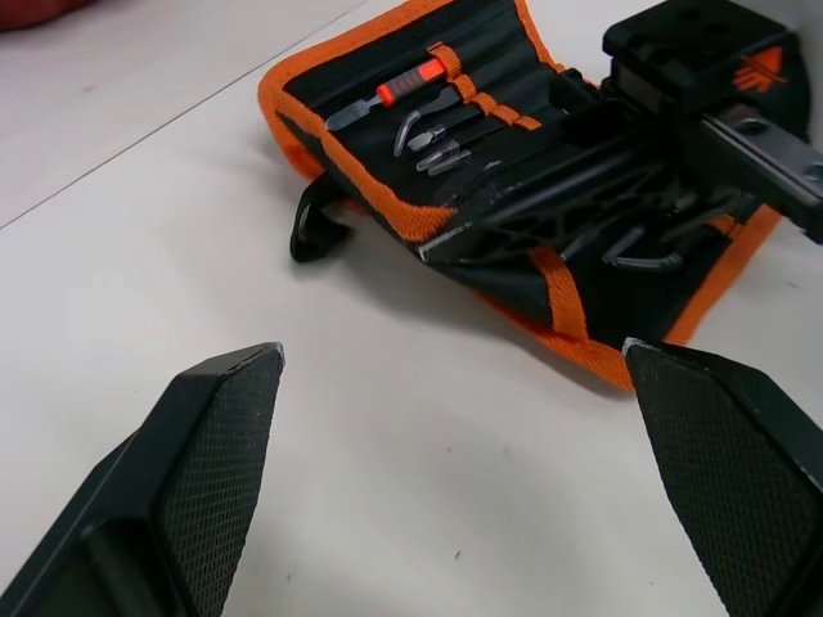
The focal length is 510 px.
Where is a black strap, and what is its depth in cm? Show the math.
Location: (315, 234)
Edges: (296, 214), (340, 224)
Apparent size = sqrt((340 - 296)**2 + (224 - 214)**2) = 45 px
Real size ~ 2.0 cm
Distance = focal length * real size / apparent size = 510 * 2.0 / 45 = 22.7 cm
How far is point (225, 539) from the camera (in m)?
0.073
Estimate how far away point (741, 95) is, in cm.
13.2
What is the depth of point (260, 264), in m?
0.205
